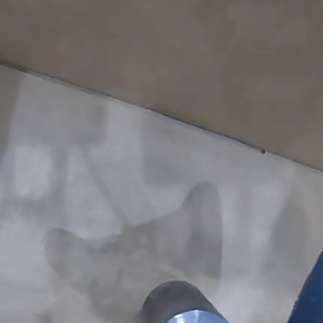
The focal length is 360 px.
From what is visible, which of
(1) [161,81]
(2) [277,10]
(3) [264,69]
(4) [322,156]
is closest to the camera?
(2) [277,10]

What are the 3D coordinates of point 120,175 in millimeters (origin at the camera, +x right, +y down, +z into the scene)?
(-23, 9, 191)

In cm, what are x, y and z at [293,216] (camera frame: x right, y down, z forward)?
(7.2, 3.2, 20.2)

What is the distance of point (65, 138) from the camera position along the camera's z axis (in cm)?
18.8

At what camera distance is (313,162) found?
190 mm

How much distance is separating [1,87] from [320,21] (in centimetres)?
15.5

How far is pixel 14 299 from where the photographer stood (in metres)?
0.182

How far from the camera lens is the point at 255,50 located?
0.098 metres

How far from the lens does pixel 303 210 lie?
7.98 inches

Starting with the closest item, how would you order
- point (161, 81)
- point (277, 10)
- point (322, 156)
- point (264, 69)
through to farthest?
point (277, 10) → point (264, 69) → point (161, 81) → point (322, 156)

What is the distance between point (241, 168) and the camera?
0.652 feet

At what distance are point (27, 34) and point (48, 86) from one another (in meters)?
0.054

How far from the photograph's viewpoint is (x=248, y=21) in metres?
0.087

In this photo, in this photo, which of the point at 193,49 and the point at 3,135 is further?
the point at 3,135

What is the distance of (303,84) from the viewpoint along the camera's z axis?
0.355ft

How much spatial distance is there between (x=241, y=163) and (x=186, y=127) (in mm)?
35

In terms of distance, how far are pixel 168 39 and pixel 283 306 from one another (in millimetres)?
164

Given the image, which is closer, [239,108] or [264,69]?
[264,69]

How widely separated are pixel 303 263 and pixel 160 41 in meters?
0.154

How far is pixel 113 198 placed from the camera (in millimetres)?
190

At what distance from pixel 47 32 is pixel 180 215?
10.9 centimetres

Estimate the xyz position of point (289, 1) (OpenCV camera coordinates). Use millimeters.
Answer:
(24, -30, 76)
